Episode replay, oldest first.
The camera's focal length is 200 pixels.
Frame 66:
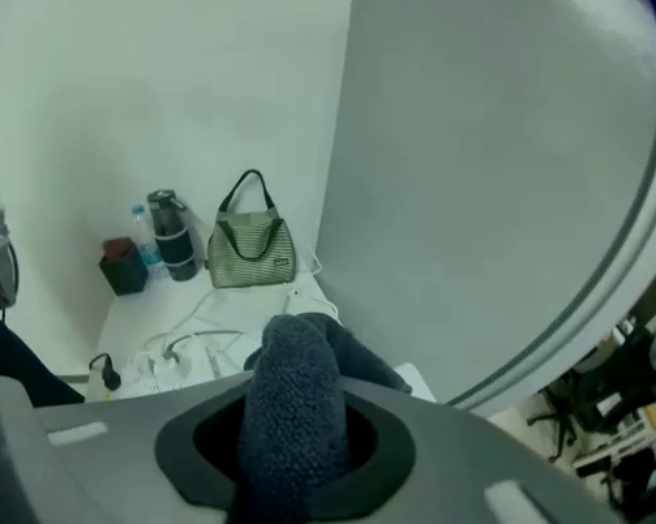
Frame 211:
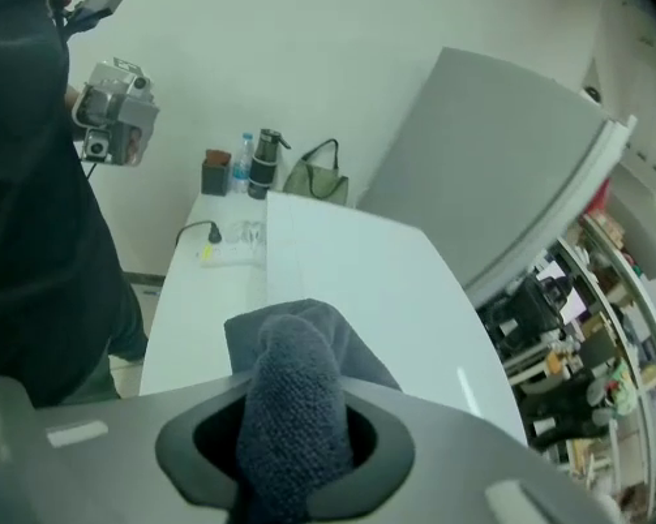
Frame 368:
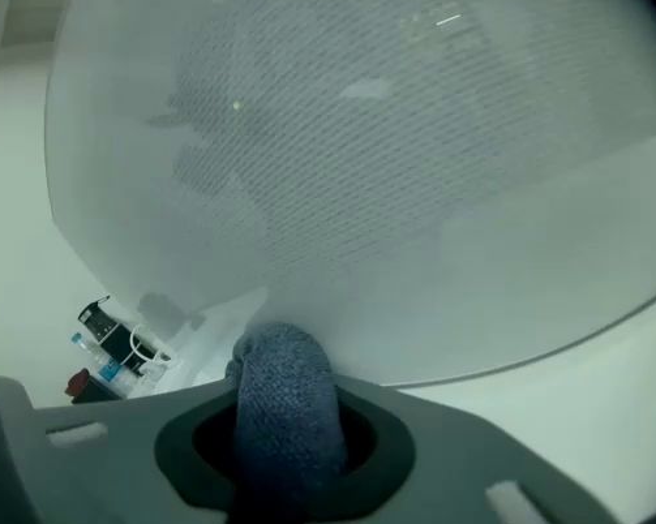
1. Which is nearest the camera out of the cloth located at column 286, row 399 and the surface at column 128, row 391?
The cloth located at column 286, row 399
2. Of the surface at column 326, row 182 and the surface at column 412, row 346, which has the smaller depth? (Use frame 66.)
The surface at column 412, row 346
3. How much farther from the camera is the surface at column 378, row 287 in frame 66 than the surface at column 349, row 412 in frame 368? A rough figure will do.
34 cm
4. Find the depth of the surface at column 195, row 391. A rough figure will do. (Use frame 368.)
6 cm
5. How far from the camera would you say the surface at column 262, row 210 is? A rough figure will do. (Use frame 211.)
66 cm
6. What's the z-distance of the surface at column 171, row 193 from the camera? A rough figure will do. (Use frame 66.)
34 cm
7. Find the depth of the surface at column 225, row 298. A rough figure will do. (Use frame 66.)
42 cm
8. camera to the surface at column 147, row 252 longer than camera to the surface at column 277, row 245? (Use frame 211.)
Yes
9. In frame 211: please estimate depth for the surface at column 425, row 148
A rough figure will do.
54 cm
